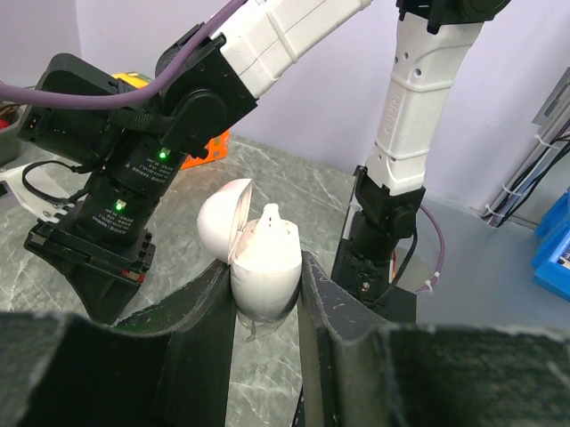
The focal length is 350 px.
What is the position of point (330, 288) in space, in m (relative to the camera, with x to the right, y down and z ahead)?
(0.014, 0.021, 0.100)

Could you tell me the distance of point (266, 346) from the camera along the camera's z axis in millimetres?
392

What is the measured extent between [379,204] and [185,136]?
0.889 feet

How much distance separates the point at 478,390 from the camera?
3.1cm

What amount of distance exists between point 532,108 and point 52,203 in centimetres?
76.4

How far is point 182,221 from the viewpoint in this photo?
0.518 m

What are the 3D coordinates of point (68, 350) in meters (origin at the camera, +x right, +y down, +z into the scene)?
(-0.020, 0.013, 0.033)

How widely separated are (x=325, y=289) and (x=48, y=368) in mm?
76

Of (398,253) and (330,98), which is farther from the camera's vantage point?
(330,98)

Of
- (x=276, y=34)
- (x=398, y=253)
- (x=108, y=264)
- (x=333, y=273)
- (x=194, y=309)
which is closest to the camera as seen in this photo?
(x=194, y=309)

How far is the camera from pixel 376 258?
0.518m

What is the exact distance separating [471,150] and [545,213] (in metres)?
0.205

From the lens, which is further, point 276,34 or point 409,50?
point 409,50

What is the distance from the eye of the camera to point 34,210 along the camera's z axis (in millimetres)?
289

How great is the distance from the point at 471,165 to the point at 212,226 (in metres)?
0.743

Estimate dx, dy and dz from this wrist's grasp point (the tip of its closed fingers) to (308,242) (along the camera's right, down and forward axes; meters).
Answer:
(0.045, 0.024, 0.399)

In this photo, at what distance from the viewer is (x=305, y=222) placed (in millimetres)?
586

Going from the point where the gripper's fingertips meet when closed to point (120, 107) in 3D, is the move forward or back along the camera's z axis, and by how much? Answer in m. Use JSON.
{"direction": "forward", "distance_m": 0.099}

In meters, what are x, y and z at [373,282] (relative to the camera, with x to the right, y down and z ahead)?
(0.128, 0.095, 0.497)

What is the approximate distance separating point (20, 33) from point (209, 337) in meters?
0.893

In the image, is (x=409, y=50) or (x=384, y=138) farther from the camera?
(x=384, y=138)

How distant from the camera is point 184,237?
1.619ft

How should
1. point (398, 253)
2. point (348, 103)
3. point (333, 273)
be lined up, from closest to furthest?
point (333, 273) < point (398, 253) < point (348, 103)

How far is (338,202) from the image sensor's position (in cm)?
65.7

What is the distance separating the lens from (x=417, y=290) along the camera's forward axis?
0.514 m

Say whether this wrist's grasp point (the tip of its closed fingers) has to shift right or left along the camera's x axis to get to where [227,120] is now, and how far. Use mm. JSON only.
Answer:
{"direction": "left", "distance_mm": 39}

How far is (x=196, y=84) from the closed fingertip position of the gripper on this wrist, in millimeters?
165
